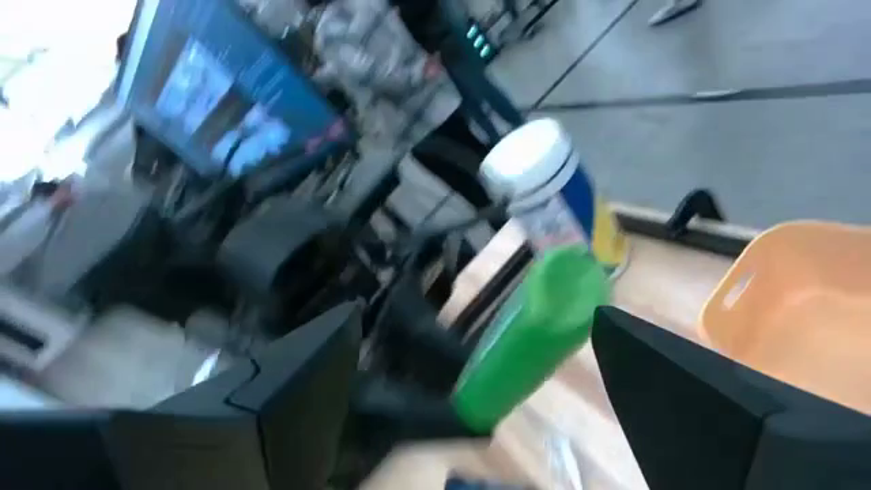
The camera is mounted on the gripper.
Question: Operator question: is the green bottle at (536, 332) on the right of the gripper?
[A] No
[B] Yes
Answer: B

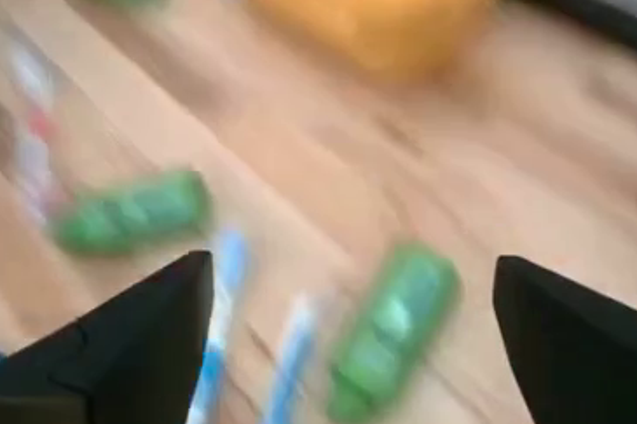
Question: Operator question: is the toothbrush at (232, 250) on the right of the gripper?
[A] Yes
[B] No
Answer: B

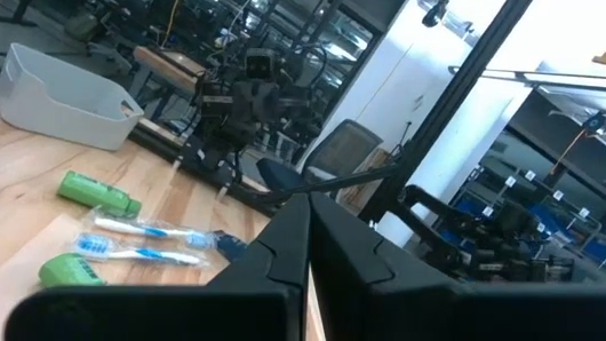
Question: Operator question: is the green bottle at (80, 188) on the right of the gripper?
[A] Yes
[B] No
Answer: B

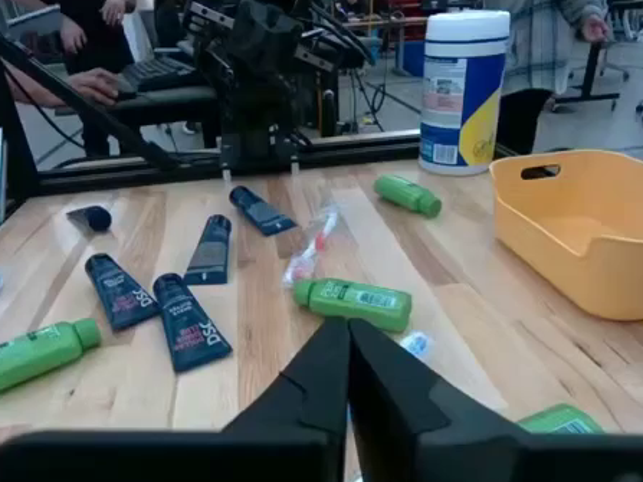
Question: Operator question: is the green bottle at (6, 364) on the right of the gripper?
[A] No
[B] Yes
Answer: A

